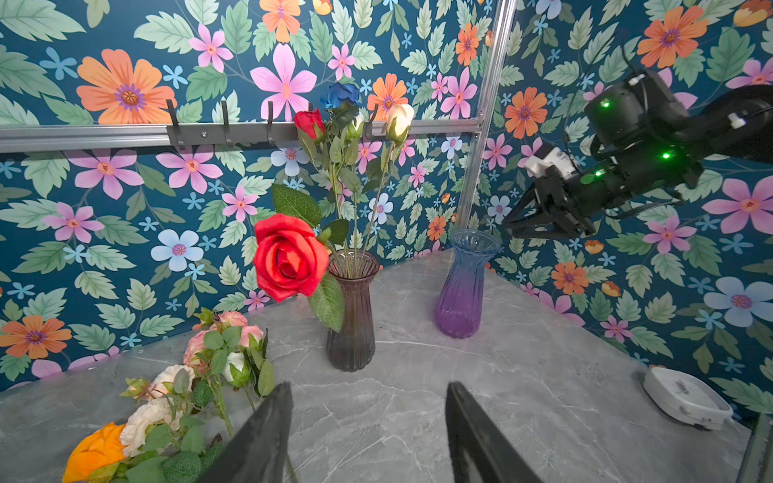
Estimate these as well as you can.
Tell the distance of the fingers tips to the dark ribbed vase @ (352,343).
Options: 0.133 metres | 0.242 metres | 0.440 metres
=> 0.440 metres
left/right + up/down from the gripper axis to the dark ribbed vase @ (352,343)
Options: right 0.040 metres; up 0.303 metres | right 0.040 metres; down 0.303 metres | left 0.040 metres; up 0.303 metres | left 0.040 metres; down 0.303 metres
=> left 0.040 metres; down 0.303 metres
